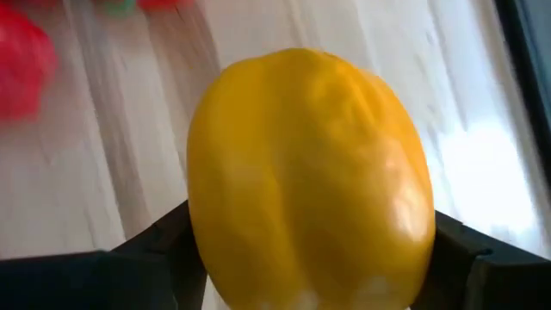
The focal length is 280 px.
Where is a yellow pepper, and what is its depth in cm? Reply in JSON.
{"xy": [311, 172], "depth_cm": 6.5}
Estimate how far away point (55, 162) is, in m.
0.173
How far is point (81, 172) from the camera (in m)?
0.177
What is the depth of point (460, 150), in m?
0.280
